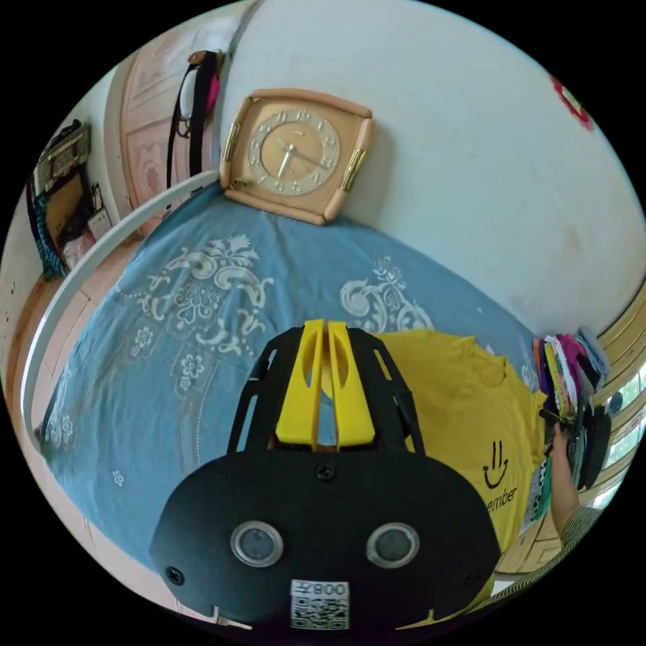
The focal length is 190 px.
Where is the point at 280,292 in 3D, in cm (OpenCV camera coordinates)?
(-11.0, -8.5, 45.3)

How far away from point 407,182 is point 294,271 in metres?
0.567

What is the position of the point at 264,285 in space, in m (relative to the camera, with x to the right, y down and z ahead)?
(-0.149, -0.103, 0.451)

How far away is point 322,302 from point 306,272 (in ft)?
0.348

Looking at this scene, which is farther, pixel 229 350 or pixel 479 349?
pixel 479 349

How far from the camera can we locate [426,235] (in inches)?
27.48

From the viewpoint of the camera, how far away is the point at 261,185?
0.583 metres

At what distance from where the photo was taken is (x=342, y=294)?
503 millimetres

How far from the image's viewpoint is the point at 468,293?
72.1 cm

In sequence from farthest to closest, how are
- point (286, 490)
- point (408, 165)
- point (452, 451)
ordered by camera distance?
point (408, 165), point (452, 451), point (286, 490)

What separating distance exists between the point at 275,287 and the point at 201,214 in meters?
0.446

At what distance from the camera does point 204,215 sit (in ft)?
1.722

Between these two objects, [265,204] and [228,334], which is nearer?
[228,334]

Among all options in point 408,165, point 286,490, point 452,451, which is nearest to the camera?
point 286,490

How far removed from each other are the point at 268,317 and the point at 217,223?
424mm

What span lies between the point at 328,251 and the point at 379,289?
0.663ft

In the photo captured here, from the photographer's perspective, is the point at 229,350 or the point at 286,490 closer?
the point at 286,490

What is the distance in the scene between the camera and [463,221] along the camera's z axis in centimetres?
58.7

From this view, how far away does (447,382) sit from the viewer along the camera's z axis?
44.2 centimetres

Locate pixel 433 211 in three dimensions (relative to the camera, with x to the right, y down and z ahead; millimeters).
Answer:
(439, -468, 609)

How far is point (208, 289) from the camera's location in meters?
0.403

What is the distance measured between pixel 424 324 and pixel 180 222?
34.38 inches

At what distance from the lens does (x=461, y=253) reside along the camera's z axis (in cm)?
69.4
